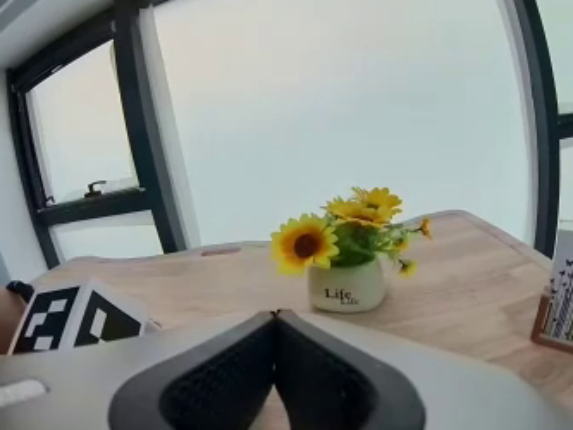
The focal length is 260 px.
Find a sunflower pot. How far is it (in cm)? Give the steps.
Position in the image: (338, 289)
Edge pixels: (308, 293), (385, 283)
Span in pixels = sqrt((385 - 308)**2 + (293 - 283)**2) = 78 px
Physical span ~ 12.0 cm
Depth = focal length * physical span / span in pixels = 260 * 12.0 / 78 = 40.0 cm
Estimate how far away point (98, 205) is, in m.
1.133
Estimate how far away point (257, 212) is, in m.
1.087
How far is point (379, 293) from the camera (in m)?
0.362
